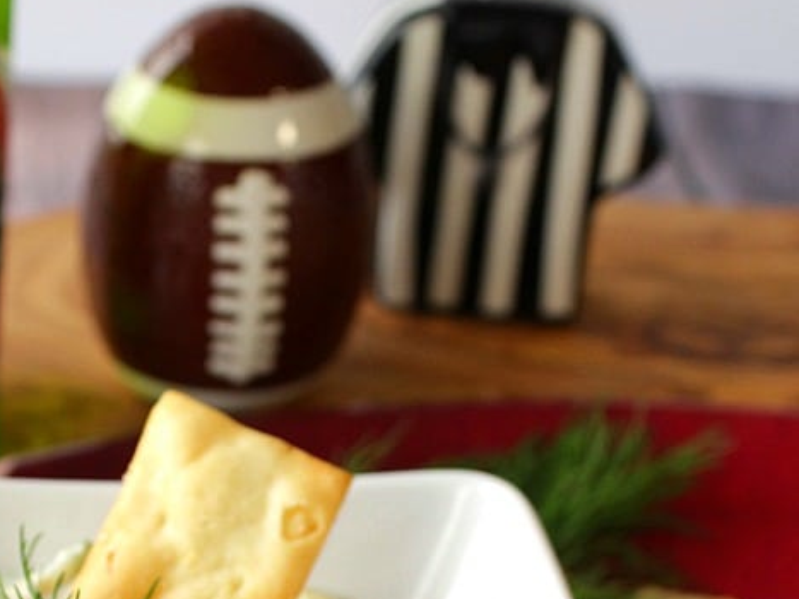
(1) What gripper opening do I need for the football-shaped salt shaker at column 226, row 211?
A) 1 cm
B) 3 cm
C) 5 cm
D) 2 cm
Solution: C
(2) What's the camera's distance to the football-shaped salt shaker at column 226, row 211?
A) 30 cm
B) 62 cm
C) 127 cm
D) 15 cm
Solution: B
(3) The football-shaped salt shaker at column 226, row 211: how long?
A) 8 cm
B) 3 cm
C) 2 cm
D) 5 cm
Solution: A
